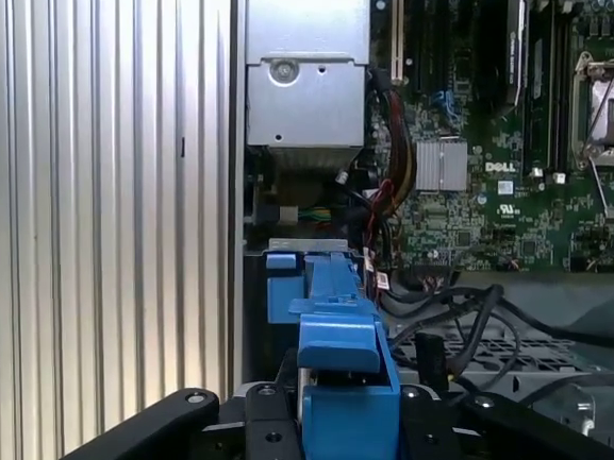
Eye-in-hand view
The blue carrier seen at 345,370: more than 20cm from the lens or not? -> no
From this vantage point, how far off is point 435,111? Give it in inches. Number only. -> 14
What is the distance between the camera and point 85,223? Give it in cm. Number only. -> 38
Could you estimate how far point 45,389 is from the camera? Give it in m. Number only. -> 0.38
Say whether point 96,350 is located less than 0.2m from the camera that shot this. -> no
